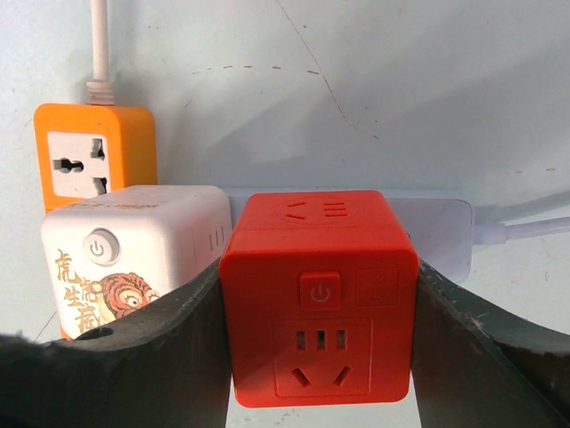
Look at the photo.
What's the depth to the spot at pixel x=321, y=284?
Close to 111 millimeters.
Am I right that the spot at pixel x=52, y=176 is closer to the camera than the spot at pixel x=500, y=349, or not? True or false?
false
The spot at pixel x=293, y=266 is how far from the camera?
Close to 111 millimeters.
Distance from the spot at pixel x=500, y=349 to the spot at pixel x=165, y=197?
I'd say 138 millimeters.
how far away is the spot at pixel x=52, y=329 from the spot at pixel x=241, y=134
About 201 millimeters.
